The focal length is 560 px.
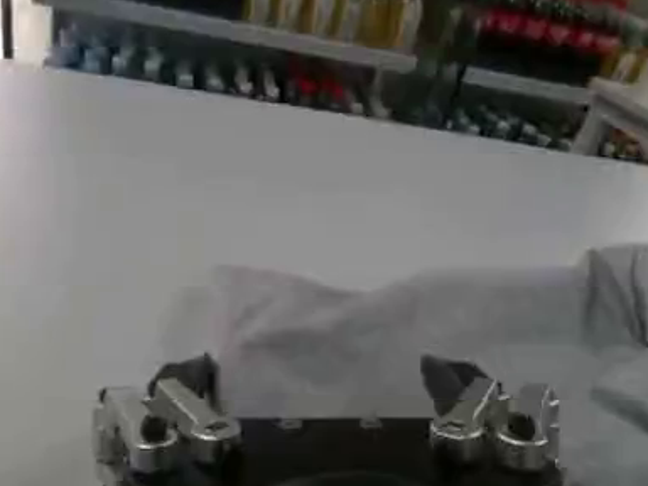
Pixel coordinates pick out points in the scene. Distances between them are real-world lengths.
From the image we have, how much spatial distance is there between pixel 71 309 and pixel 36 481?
9.4 centimetres

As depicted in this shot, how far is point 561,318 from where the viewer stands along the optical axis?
0.346 m

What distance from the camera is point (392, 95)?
4.976ft

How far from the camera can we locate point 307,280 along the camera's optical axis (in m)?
0.331

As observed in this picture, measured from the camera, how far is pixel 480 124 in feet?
5.108

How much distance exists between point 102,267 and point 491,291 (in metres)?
0.230

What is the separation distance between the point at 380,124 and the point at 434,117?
0.778 m

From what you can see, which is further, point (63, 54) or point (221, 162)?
point (63, 54)

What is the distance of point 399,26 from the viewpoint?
1.334m

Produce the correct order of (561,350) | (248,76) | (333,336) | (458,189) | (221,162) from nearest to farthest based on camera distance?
(333,336) < (561,350) < (221,162) < (458,189) < (248,76)

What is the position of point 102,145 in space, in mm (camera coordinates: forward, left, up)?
(425, 175, 76)

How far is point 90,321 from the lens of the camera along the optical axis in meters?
0.263

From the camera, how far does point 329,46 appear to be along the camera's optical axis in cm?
129.8

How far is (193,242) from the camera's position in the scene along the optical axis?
1.125 feet

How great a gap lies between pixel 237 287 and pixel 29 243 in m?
0.119

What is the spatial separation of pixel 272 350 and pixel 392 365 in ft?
0.205

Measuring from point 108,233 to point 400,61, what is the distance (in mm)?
1157

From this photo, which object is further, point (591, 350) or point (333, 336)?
point (591, 350)

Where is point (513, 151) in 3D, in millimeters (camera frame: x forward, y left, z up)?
(668, -222, 109)

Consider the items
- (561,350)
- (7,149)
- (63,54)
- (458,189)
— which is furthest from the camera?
(63,54)

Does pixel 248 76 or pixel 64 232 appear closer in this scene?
pixel 64 232

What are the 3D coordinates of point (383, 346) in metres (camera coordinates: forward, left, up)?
(0.298, -0.031, -0.055)

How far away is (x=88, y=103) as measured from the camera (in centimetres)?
49.0
